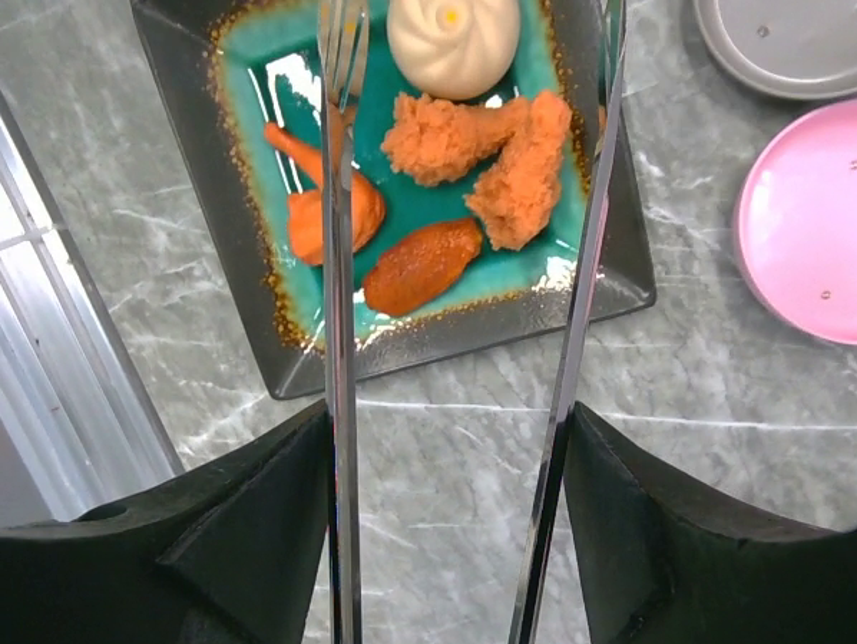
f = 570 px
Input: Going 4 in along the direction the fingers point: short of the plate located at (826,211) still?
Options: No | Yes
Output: Yes
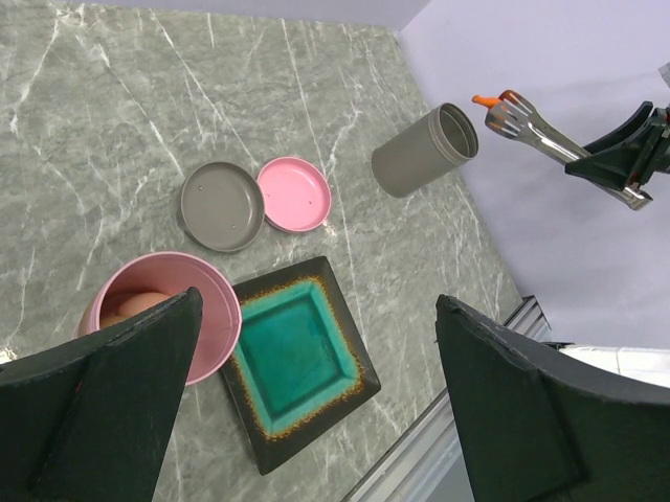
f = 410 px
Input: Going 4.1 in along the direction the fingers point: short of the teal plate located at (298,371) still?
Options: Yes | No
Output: Yes
